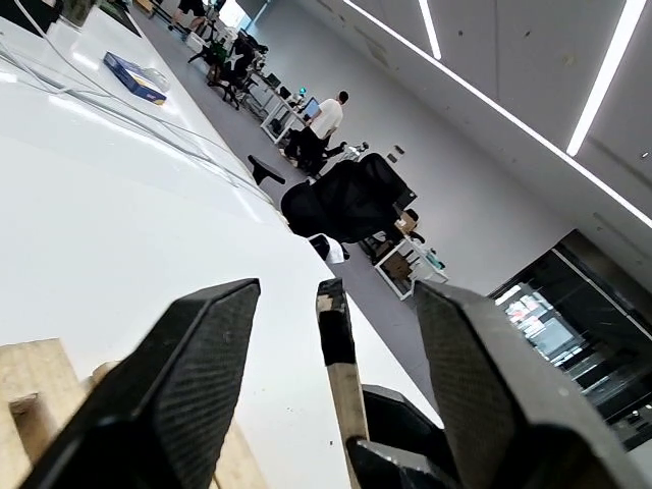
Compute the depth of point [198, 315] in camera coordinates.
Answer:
6.7 centimeters
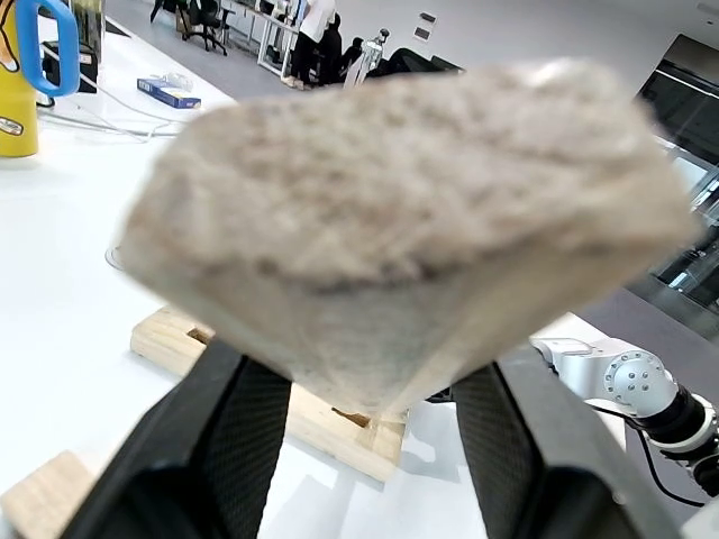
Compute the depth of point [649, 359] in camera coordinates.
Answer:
32.6 centimeters
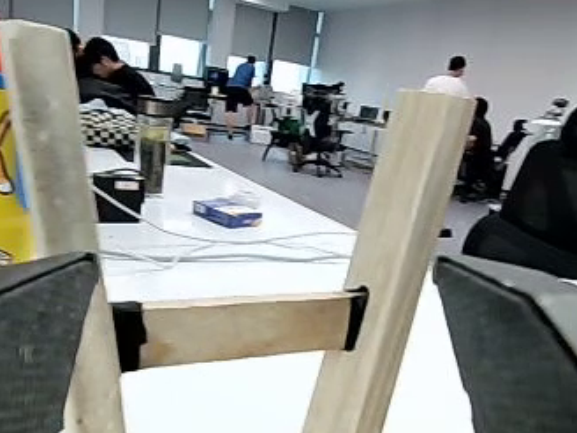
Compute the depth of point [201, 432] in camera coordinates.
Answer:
35.0 centimeters
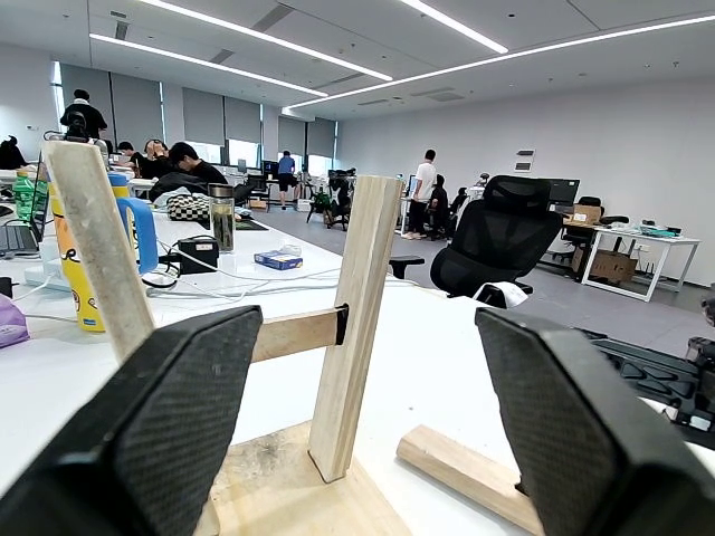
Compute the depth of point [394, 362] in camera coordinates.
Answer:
46.0 centimeters
